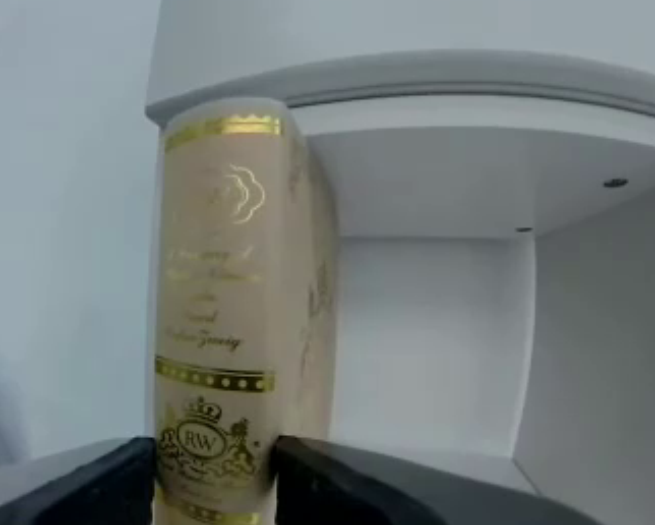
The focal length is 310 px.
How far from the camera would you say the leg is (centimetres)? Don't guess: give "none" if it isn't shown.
none
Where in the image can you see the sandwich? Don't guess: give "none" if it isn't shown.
none
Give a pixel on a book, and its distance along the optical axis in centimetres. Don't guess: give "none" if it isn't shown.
(232, 365), 8.2 cm
